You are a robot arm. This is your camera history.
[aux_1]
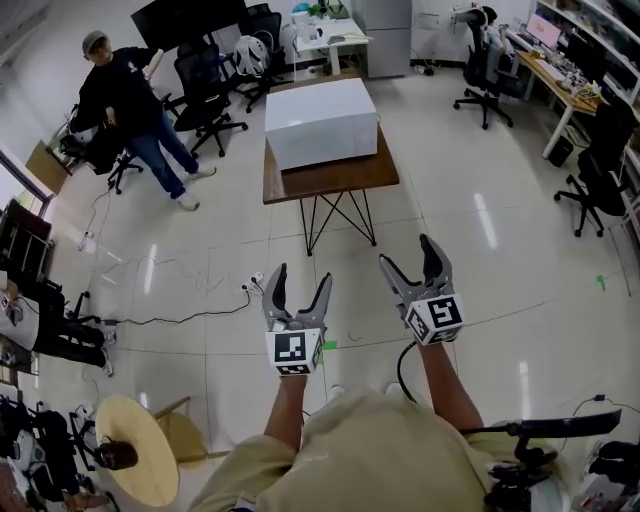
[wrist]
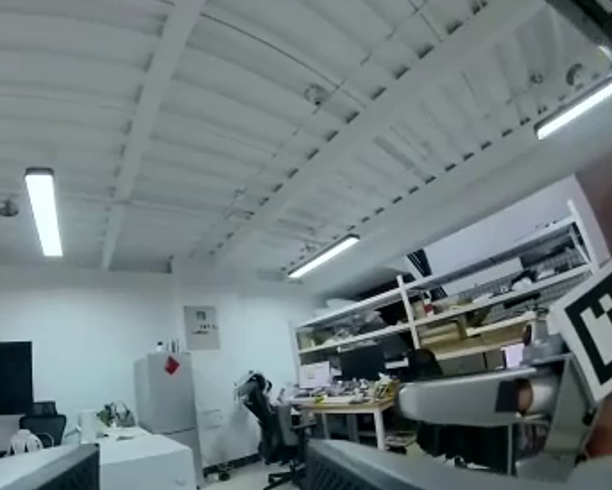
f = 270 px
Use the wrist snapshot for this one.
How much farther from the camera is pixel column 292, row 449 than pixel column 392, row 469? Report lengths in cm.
204.3 cm
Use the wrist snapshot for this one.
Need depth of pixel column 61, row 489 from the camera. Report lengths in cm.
2.3 cm
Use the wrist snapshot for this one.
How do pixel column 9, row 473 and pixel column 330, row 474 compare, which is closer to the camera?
pixel column 9, row 473
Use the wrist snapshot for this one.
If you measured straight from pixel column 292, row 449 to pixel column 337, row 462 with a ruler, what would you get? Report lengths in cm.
272.5 cm
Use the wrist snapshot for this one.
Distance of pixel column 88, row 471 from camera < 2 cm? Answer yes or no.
no
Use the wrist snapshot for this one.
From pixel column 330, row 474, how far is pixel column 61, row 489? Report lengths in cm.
6.2 cm
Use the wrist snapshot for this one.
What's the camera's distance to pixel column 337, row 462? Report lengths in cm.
5.1 cm
